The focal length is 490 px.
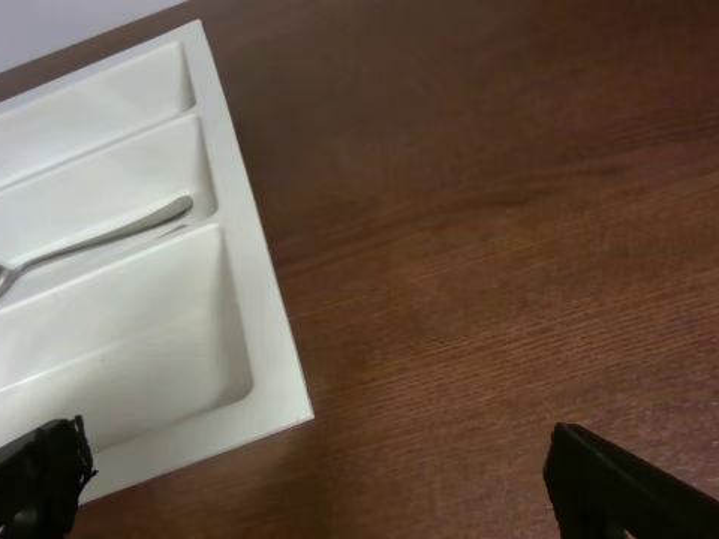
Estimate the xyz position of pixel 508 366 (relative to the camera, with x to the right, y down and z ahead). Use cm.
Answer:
(6.3, 4.1, 21.5)

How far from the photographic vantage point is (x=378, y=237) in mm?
270

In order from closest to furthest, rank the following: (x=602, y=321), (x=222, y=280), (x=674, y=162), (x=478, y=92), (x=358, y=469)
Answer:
(x=358, y=469) → (x=602, y=321) → (x=222, y=280) → (x=674, y=162) → (x=478, y=92)

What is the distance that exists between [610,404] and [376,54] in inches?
11.67

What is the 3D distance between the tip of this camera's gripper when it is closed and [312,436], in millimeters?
122

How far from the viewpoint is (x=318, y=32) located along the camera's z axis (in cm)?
41.9

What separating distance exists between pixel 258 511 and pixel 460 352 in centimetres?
10.9

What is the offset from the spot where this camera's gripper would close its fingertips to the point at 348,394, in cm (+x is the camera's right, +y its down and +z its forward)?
(0.4, 2.1, 12.4)

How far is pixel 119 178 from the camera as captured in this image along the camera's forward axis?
299mm

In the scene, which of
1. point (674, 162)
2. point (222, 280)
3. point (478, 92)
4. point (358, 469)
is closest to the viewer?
point (358, 469)

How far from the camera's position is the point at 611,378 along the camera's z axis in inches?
8.07

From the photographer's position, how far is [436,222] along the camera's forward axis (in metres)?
0.269

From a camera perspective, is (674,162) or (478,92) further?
(478,92)

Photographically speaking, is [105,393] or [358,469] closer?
[358,469]

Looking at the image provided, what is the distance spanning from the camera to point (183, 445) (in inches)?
6.22

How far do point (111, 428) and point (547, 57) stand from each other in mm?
348

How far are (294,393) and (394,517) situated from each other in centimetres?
6.7

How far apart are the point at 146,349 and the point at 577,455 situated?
0.221m

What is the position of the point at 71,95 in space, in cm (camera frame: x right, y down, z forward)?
(-21.7, -13.2, 34.3)

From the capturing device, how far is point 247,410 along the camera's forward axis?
16.2cm

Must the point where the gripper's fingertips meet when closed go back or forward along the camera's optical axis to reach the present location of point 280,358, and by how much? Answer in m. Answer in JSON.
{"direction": "forward", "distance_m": 0.078}

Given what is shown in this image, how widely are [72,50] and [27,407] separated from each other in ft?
1.447

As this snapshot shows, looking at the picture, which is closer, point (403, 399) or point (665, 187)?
point (403, 399)

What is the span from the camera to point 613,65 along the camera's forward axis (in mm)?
320

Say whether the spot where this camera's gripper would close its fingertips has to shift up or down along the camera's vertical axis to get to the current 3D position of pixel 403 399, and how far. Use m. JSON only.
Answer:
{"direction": "down", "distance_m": 0.022}

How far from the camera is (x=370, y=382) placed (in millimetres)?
220

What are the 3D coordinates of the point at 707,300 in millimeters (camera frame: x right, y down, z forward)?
(145, 13, 218)
